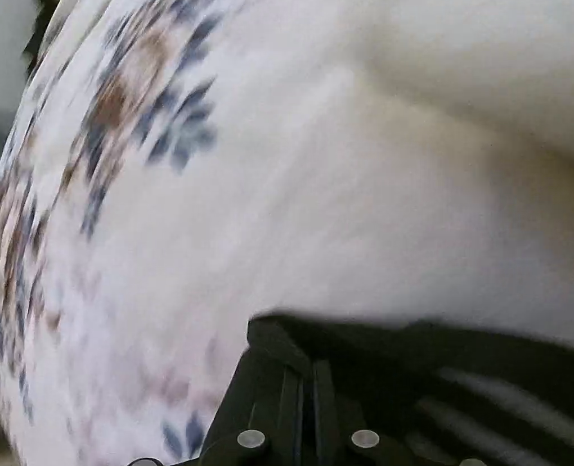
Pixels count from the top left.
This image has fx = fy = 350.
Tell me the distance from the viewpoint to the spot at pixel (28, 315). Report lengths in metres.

0.284 metres

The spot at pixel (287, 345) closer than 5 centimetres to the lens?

no

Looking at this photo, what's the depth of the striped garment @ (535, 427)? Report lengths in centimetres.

6.6 centimetres

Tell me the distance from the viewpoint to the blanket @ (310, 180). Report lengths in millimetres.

132 millimetres

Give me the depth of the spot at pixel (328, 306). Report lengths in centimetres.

12.1 centimetres

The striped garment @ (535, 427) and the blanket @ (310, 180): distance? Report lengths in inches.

4.5 inches

